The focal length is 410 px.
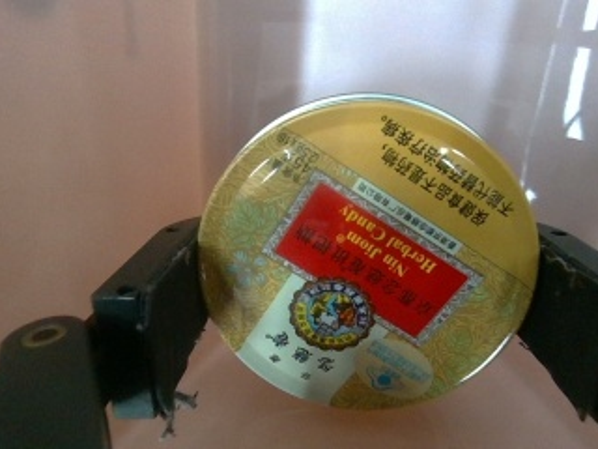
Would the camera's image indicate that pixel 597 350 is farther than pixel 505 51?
No

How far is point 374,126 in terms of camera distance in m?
0.074

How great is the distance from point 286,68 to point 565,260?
0.320ft

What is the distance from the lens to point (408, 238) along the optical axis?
0.259 ft

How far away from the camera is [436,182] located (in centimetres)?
7.5

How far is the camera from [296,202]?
0.261 ft

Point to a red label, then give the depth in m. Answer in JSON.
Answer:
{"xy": [370, 246], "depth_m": 0.080}

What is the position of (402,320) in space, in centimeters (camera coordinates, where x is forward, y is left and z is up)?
(8.4, -2.2, -2.0)

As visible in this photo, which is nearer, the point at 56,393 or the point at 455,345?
the point at 56,393

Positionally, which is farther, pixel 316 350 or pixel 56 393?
pixel 316 350

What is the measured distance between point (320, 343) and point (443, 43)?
0.093 m

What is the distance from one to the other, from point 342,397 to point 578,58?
114 millimetres

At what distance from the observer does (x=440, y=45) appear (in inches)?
4.65

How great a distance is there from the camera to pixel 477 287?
0.080 meters

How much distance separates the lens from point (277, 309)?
86mm

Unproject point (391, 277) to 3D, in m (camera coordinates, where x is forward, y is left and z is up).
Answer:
(0.081, -0.019, -0.011)

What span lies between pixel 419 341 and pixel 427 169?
0.119ft

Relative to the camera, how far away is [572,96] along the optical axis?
11.7cm
